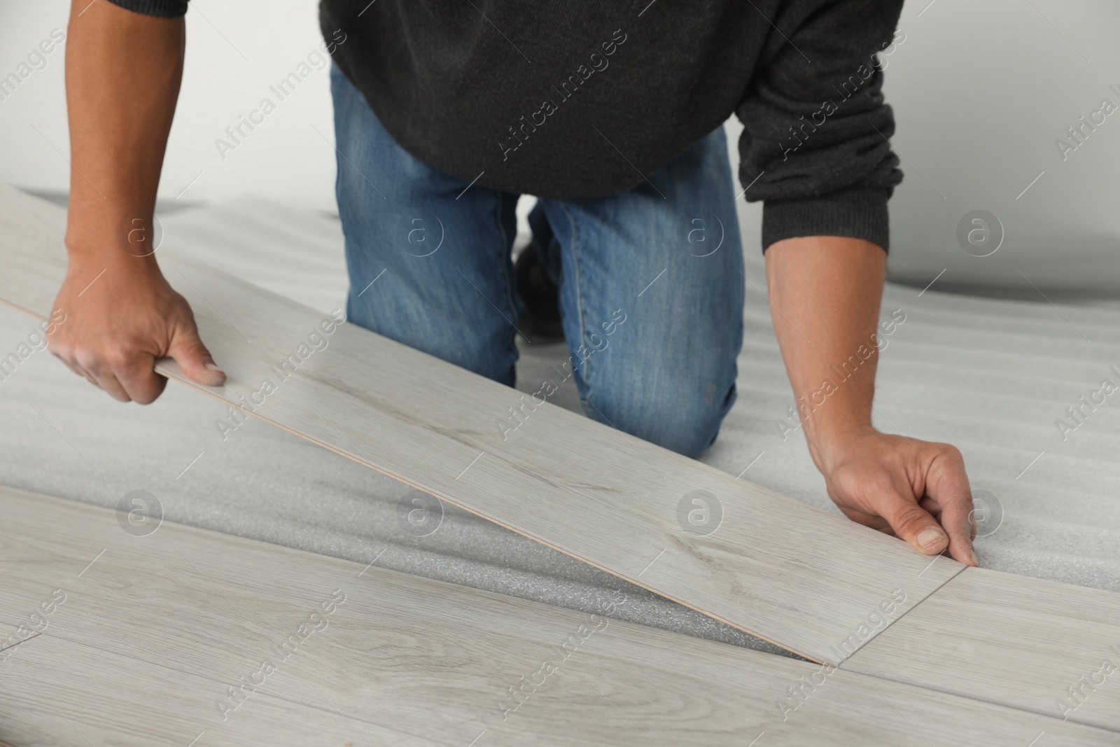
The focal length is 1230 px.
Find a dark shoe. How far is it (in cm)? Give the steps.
Pixel: (537, 298)
Edges: (526, 246), (547, 341)
Size in the image = √((547 − 526)² + (341 − 246)²) = 97 px
Real size ≈ 10.8 cm
Depth = focal length × real size / size in the image = 1230 × 10.8 / 97 = 136.9 cm
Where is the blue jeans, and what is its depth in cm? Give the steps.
Pixel: (593, 257)
Edges: (341, 206), (740, 337)
Size in the image = √((740 − 341)² + (337 − 206)²) = 420 px
Real size ≈ 39.0 cm
Depth = focal length × real size / size in the image = 1230 × 39.0 / 420 = 114.2 cm
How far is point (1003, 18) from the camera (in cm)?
139.6
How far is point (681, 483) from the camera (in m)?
0.96
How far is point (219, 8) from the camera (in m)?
1.72
